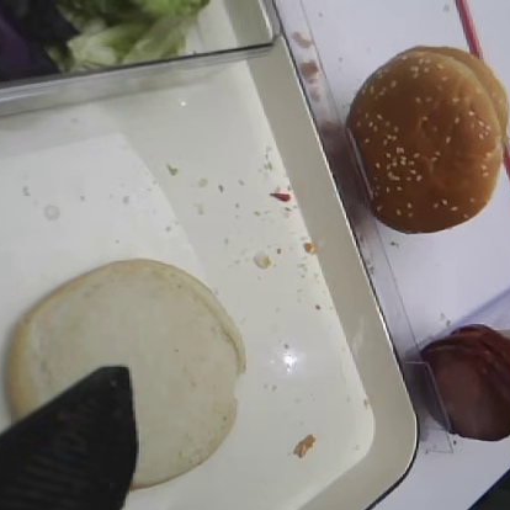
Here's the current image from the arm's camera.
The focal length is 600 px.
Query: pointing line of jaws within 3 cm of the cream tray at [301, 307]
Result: No
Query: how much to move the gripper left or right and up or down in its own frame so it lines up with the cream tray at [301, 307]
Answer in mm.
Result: The sideways and vertical offset from the gripper's axis to the cream tray at [301, 307] is 13 mm left and 63 mm down.
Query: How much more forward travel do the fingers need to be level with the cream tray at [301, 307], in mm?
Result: The approach-axis offset between the TCP and the cream tray at [301, 307] is 179 mm.
